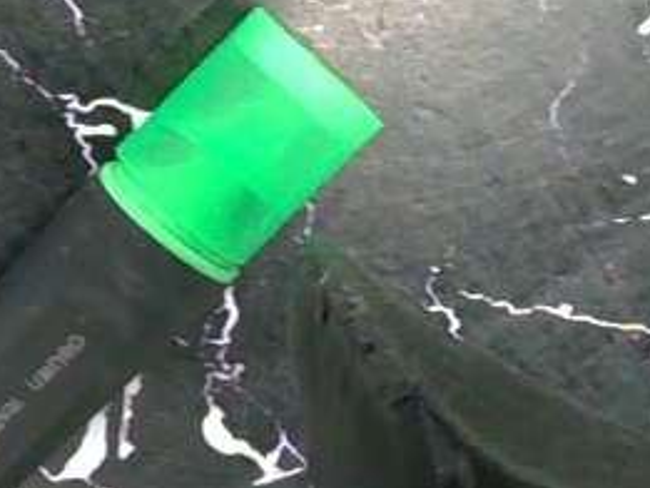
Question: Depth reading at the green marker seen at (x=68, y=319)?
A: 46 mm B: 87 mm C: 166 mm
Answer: C

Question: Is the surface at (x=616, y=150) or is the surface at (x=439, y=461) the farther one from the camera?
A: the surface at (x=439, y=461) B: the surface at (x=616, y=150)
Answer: B

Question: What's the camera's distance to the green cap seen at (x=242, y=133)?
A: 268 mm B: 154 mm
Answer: B

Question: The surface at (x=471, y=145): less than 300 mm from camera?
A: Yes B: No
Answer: A

